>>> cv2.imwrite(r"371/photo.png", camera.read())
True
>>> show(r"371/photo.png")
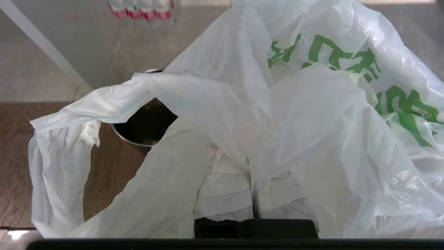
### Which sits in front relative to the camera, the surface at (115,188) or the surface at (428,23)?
the surface at (115,188)

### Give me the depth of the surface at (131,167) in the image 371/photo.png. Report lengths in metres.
around 0.731 meters

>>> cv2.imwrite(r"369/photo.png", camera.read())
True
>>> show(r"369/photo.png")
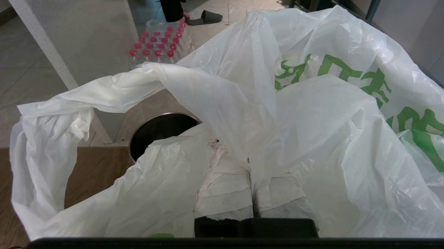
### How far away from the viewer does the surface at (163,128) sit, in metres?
around 0.667 meters

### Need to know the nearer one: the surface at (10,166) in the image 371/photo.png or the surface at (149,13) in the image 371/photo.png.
the surface at (10,166) in the image 371/photo.png

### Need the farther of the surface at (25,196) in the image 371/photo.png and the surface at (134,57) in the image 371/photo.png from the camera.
the surface at (134,57) in the image 371/photo.png

